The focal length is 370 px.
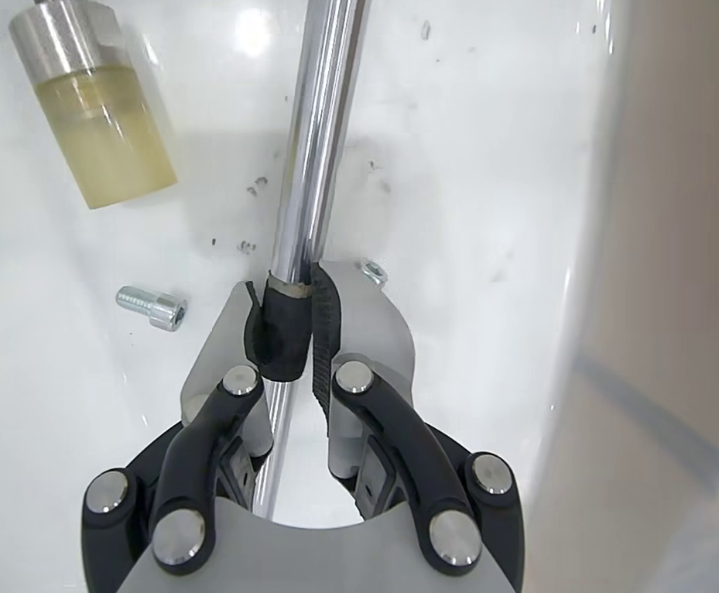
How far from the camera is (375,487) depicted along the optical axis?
0.08 m

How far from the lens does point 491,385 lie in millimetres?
164

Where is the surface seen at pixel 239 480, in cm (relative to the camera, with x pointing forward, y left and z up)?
(7.5, 2.6, -3.8)

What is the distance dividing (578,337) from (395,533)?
0.13 meters

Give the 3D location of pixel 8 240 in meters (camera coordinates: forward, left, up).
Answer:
(0.107, 0.111, 0.017)

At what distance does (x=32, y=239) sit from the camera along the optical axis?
108 mm

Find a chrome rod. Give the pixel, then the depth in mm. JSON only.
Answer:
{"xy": [323, 101], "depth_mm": 103}

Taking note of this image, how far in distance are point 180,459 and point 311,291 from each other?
0.06m

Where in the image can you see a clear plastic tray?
(483, 157)

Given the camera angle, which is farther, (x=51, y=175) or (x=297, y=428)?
(x=297, y=428)

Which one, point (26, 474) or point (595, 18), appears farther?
point (26, 474)

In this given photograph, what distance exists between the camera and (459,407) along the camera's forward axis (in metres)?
0.17

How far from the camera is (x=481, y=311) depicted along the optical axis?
0.15 metres

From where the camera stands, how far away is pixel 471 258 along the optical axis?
0.14 metres

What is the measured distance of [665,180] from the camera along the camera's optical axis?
132mm

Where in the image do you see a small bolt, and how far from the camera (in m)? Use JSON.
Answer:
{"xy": [154, 306], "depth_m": 0.121}

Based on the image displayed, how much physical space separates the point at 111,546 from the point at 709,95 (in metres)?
0.20

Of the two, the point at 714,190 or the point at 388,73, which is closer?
the point at 388,73

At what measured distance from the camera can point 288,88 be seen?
104 mm

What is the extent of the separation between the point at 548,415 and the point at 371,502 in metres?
0.13
